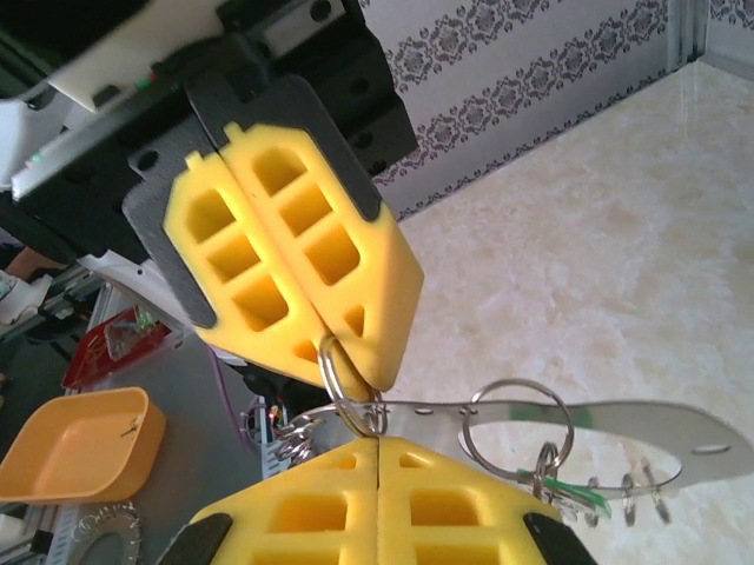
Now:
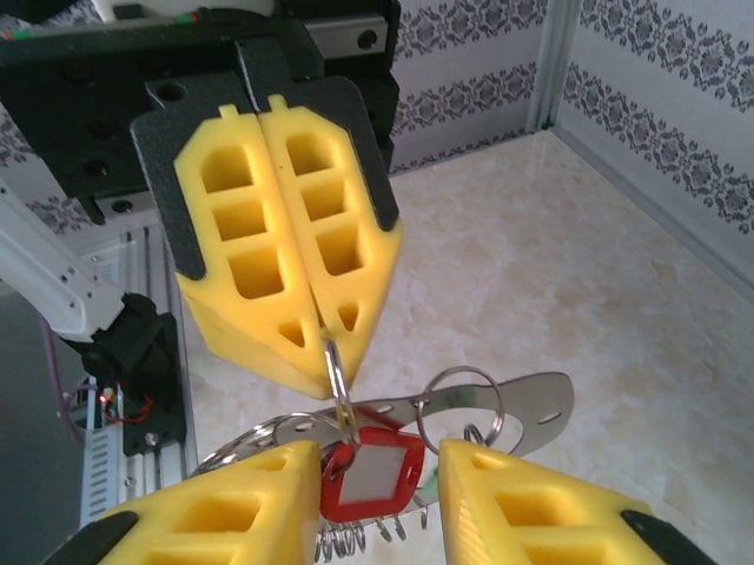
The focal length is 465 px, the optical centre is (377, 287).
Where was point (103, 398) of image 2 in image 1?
[271, 415]
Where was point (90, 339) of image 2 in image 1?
[244, 363]
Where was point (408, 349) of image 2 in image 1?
[555, 337]
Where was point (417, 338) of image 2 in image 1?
[564, 324]
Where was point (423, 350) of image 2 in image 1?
[572, 336]
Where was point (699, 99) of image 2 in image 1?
out of view
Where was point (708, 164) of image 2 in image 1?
out of view
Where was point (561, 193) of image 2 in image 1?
[725, 130]
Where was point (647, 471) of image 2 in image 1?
out of view
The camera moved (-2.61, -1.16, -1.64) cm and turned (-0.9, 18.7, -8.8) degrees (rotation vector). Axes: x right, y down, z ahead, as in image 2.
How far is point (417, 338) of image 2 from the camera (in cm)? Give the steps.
Match in image 1: (564, 324)
Lens distortion: small
Corrected for the turn = (564, 324) rotated by (0.9, -18.7, 8.8) degrees = (397, 329)
Shift in x = 397 − 417 = -20 px
Pixels from centre = 397 − 377 = 20 px
Depth = (focal length × move right − pixels from centre × move ahead) ÷ shift = (465 × (-2.61) − 20 × (-1.64)) ÷ (-20) = (-1213.65 − (-32.8)) ÷ (-20) = -1180.85 ÷ (-20) = 59.0 cm
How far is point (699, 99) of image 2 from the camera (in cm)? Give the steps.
Match in image 1: out of view, so can't triangulate
Depth by eye ≈ 61.5 cm
